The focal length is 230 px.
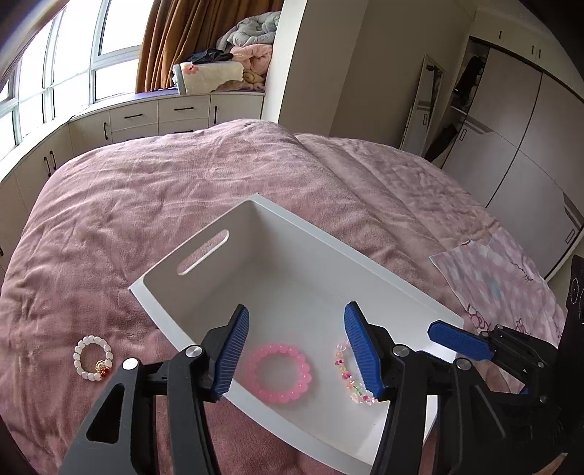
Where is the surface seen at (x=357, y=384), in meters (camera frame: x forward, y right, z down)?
(0.224, 0.074, 0.156)

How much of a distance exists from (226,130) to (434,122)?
2.261 metres

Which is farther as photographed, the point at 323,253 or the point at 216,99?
the point at 216,99

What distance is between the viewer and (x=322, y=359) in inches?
9.58

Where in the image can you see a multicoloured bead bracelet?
(350, 380)

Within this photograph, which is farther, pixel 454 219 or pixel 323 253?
pixel 454 219

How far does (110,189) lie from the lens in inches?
13.76

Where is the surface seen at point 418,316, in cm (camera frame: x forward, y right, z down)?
(20.5, 13.2, 6.8)

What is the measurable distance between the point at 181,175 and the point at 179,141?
190mm

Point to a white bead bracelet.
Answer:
(92, 358)

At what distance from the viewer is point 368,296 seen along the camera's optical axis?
0.775ft

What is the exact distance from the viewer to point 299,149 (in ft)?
1.681

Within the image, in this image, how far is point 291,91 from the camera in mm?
1045

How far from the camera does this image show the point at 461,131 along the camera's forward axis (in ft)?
5.093

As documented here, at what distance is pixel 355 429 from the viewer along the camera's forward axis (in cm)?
19.1

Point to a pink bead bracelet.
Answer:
(279, 373)

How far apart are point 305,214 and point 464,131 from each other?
2.349m

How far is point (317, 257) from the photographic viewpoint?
25.1 cm

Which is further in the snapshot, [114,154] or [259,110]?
[259,110]

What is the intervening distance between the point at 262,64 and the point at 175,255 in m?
1.585

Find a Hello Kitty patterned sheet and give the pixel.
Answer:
[500,289]

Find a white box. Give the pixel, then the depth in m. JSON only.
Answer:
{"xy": [263, 223], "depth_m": 0.274}
